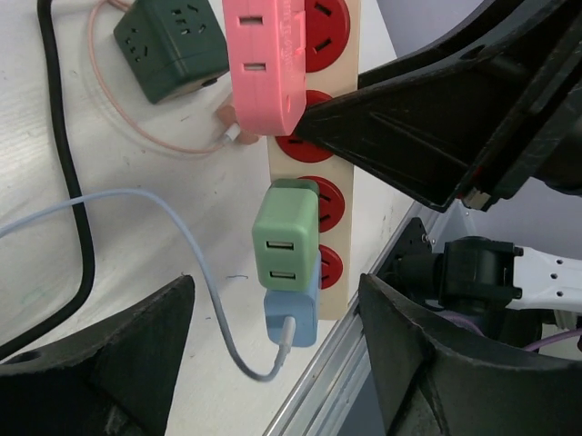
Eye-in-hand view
### To push the green adapter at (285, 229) toward the dark green cube plug at (170, 40), should I put my hand on the left or right side of the green adapter, as seen from the camera?
Right.

### If the robot clears objects from right to left in the image, which does it pick first, the dark green cube plug at (170, 40) or the green adapter?
The green adapter.

### Which of the dark green cube plug at (170, 40) or the light-blue plug at (282, 303) leaves more empty space between itself and the bottom of the image?
The dark green cube plug.

### When a scanner sweeps this picture from top to bottom, does it reach the green adapter later than the dark green cube plug at (170, 40)?
Yes.

